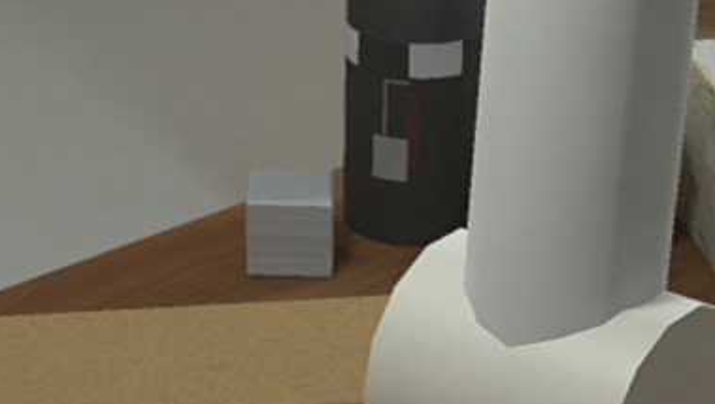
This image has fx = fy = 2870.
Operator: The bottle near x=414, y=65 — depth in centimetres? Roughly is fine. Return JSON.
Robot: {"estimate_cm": 109}
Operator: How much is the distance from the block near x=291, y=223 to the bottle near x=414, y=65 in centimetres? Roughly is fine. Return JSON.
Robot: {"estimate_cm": 8}
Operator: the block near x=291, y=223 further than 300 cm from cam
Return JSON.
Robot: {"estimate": false}
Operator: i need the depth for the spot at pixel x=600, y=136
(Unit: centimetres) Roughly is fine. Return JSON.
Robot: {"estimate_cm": 65}
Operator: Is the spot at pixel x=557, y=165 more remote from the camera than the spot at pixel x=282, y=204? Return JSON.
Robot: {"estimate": false}
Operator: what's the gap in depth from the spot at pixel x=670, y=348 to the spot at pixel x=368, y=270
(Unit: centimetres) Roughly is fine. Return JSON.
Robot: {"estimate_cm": 44}
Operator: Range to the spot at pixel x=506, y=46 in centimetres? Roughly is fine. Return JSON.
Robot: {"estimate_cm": 65}
